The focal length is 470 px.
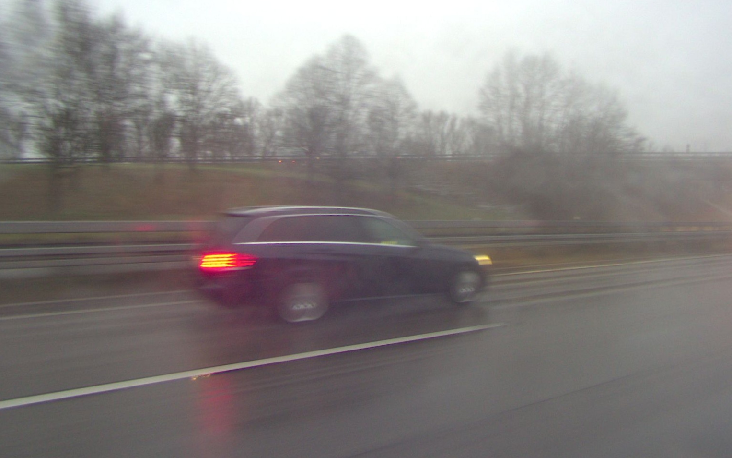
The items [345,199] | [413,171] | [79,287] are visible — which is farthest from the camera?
[413,171]

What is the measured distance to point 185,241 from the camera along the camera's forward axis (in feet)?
17.5

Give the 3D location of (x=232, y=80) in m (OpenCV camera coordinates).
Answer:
(-0.37, -0.40, 1.29)

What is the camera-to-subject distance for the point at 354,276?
20.8 feet

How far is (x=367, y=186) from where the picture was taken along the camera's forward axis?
50951 mm

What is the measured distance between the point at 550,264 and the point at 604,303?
536 centimetres

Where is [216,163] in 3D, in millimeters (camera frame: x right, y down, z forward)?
(-19074, -7957, 59235)

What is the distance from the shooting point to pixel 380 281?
669 centimetres

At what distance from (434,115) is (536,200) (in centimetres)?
4911

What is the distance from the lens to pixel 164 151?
125ft

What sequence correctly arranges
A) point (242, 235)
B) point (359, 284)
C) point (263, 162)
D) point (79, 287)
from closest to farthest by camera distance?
point (79, 287), point (242, 235), point (359, 284), point (263, 162)

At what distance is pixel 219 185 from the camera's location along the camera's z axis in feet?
129

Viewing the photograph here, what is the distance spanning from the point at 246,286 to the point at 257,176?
42.9m

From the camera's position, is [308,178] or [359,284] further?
[308,178]

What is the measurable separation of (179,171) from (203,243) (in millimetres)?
42739

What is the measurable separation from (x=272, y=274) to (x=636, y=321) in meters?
4.98

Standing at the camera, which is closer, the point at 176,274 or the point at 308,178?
the point at 176,274

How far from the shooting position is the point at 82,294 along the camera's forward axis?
15.4 feet

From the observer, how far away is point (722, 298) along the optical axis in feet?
28.1

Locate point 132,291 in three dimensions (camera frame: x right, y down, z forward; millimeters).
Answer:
(-2483, 637, 4924)

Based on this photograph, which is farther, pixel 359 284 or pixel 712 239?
pixel 712 239

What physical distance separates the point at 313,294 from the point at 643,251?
1459cm

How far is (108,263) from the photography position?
4809mm
